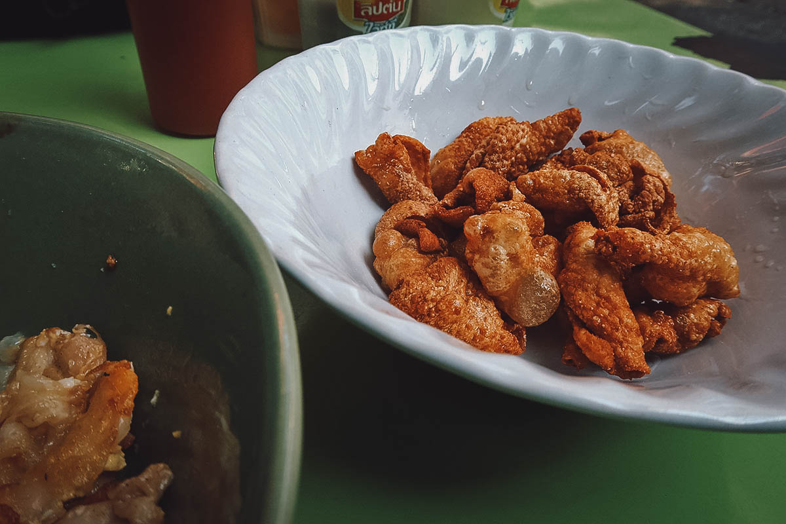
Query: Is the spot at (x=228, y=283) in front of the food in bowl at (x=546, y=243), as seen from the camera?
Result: yes
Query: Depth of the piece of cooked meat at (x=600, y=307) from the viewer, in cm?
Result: Around 22.5 cm.
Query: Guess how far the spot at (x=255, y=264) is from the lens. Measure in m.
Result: It's about 0.156 m away.
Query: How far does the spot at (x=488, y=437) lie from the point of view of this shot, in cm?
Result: Estimated at 21.8 cm.
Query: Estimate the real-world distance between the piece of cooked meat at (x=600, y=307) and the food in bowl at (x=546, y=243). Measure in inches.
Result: Around 1.3 in, point to point.
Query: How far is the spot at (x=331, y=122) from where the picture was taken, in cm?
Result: 28.4 cm from the camera.
